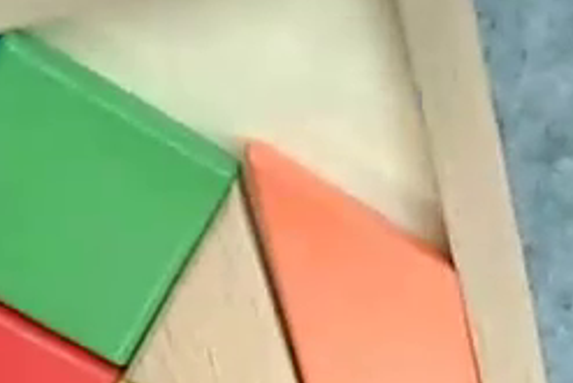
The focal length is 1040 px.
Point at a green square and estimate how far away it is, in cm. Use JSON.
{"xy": [66, 198], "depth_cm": 14.5}
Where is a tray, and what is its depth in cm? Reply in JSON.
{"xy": [486, 226], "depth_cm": 14.9}
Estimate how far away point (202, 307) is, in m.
0.152
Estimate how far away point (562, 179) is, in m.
0.154
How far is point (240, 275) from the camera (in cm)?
15.1
